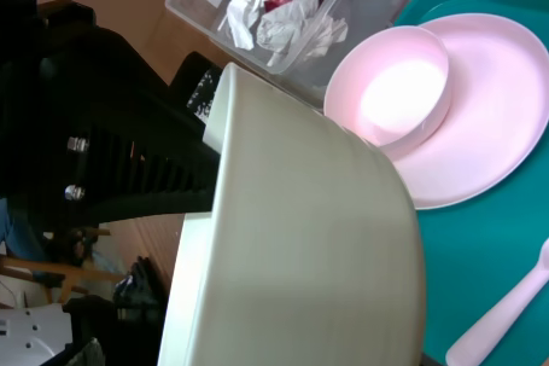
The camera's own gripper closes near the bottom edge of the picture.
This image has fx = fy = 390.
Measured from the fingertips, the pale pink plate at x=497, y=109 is 340 mm away.
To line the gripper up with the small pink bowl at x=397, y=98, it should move 153 mm right and 16 mm up.
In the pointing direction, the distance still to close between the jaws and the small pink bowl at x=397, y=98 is 333 mm.
